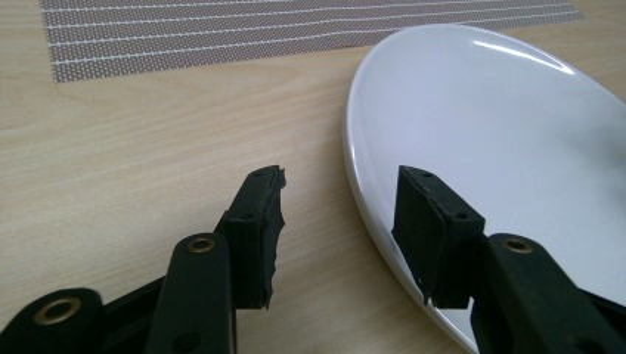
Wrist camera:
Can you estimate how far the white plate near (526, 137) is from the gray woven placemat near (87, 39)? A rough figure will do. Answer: 26 centimetres
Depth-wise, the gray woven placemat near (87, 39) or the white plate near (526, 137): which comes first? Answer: the gray woven placemat
